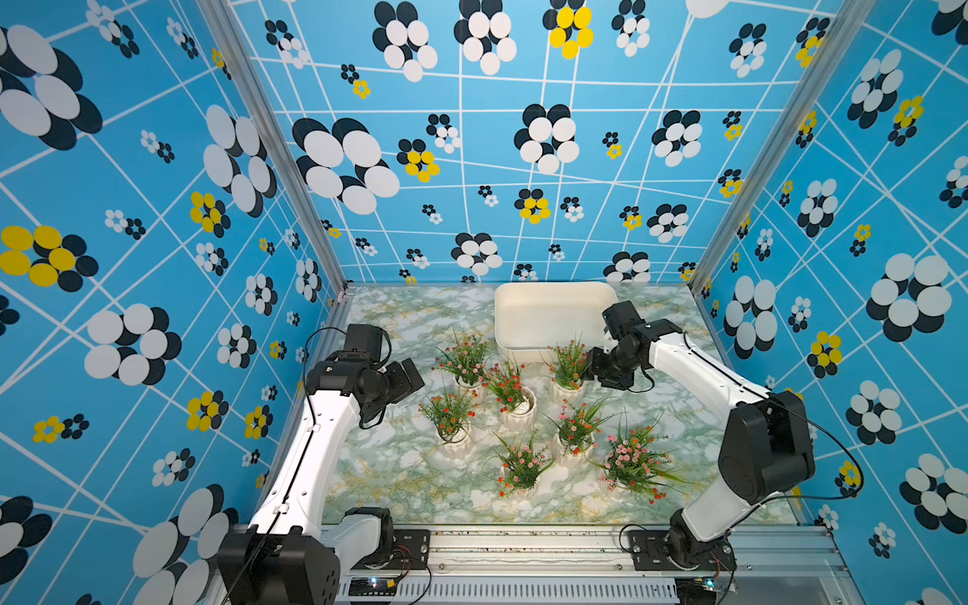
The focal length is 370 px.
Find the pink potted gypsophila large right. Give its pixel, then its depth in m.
(634, 462), 0.717 m
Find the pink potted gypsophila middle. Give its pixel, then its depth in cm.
(575, 441), 78.8 cm
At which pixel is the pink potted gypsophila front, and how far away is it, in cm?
(522, 464), 73.7 cm
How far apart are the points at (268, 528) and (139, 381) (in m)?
0.386
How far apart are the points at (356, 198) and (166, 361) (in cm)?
59.2
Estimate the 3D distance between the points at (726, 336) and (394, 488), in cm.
101.8
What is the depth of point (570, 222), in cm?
108.4
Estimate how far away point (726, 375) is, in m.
0.527
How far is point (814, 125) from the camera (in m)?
0.804
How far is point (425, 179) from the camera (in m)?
0.986
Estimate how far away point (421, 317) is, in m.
1.148
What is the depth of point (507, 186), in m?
1.001
